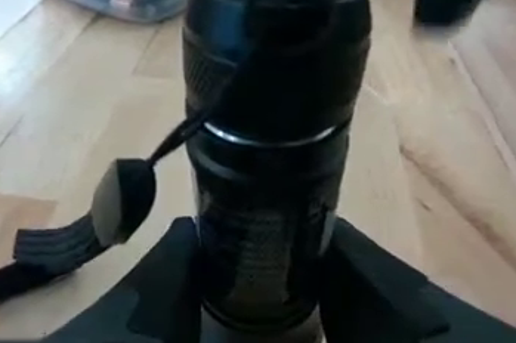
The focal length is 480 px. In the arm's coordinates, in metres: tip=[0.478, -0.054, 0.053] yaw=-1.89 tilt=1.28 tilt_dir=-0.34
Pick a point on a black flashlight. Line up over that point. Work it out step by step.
Black flashlight: at (274, 138)
Spot straight below the gripper: (260, 238)
Error right in the picture ≈ -0.004 m
Error up in the picture ≈ -0.022 m, after correcting for the viewing angle (in raw pixels, the point is above the landing spot)
Picture right, in the arm's axes = (cos(yaw), sin(yaw)) = (cos(-1.89), sin(-1.89)) = (-0.314, -0.949)
Picture up, in the arm's axes = (-sin(yaw), cos(yaw)) = (0.949, -0.314)
Move = error right × picture right + error up × picture up = -0.004 × (-0.314, -0.949) + (-0.022) × (0.949, -0.314) = (-0.020, 0.011) m
Target = tip + move = (0.478, -0.054) + (-0.020, 0.011) = (0.458, -0.043) m
Distance to move = √((-0.020)² + 0.011²) = 0.023 m
Lined up already (within 0.02 m)? 0.023 ≥ 0.02, so no
